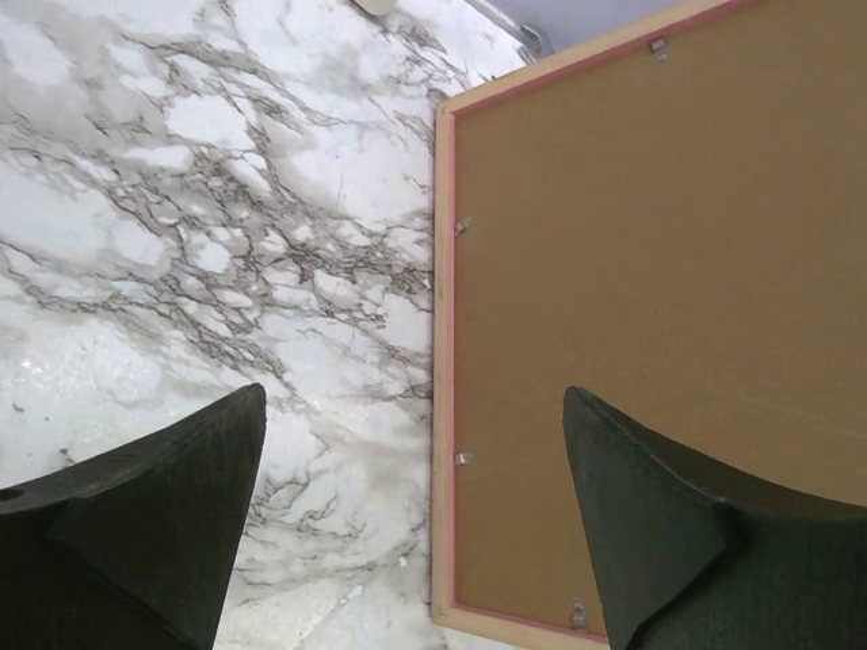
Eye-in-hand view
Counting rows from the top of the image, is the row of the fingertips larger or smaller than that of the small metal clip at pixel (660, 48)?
Larger
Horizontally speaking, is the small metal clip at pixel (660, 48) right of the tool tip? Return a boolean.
True
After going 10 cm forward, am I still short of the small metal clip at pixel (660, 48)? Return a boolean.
True
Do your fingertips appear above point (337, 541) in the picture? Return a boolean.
True
